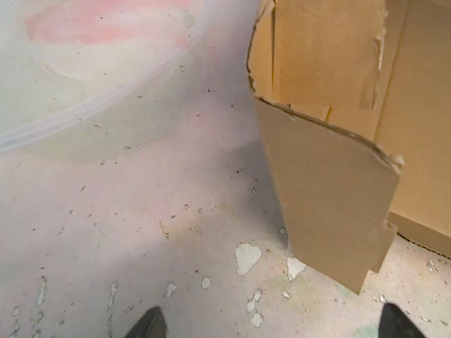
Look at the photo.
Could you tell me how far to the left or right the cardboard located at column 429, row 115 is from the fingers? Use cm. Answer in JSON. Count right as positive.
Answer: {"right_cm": 14.0}
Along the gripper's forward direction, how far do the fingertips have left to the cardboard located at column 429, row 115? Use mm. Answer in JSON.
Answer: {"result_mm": 190}
